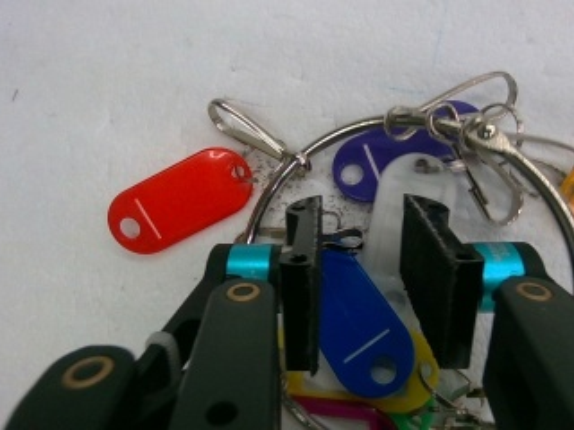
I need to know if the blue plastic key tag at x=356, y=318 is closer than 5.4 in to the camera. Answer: yes
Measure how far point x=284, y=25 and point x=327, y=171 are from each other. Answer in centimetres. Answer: ~5 cm
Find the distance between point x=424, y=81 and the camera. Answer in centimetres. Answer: ~12 cm
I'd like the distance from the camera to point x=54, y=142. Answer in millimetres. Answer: ~148 mm
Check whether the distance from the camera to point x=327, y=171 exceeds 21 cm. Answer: no
